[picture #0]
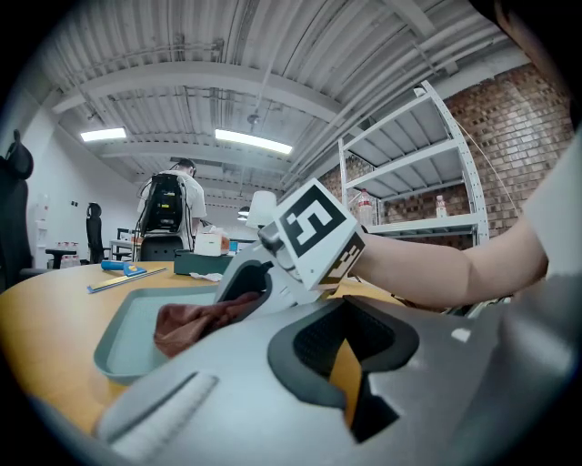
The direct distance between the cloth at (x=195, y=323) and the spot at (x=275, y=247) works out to 12.5 cm.
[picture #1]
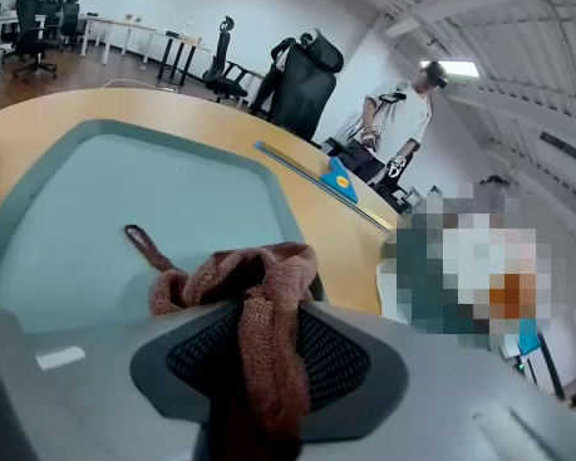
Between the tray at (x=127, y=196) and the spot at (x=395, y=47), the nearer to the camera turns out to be the tray at (x=127, y=196).
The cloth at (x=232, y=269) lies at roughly 11.1 cm from the camera.
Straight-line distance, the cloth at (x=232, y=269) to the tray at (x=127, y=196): 10.9 cm.
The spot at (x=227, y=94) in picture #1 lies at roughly 197.4 cm from the camera.
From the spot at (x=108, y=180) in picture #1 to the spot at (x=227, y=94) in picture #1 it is 257.9 cm.
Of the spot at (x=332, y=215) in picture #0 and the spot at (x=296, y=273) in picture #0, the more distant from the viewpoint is the spot at (x=296, y=273) in picture #0.
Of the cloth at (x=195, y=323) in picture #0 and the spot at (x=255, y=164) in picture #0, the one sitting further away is the spot at (x=255, y=164) in picture #0.
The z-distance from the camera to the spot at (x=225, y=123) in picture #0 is 193.1 cm.
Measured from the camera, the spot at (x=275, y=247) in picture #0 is 13.5 cm away.
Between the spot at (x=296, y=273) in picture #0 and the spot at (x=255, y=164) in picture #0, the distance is 324.3 cm.
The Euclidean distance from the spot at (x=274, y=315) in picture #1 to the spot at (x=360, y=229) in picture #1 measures 26.3 cm.
